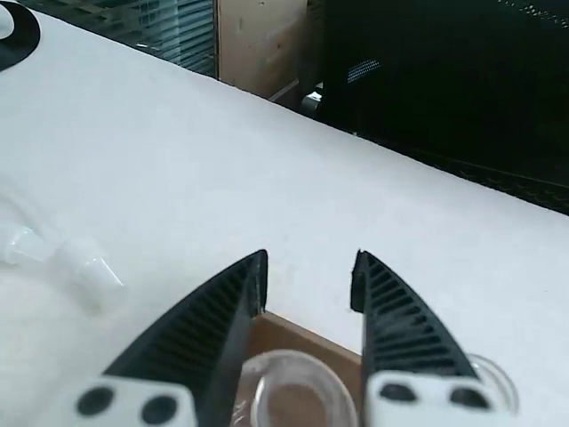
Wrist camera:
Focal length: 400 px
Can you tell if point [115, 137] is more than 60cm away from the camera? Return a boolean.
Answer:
false
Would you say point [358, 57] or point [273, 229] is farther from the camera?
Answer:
point [358, 57]
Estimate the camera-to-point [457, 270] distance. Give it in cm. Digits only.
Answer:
27.3
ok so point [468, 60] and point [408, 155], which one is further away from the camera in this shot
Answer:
point [408, 155]
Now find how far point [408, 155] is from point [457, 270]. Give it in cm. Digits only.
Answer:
29.7
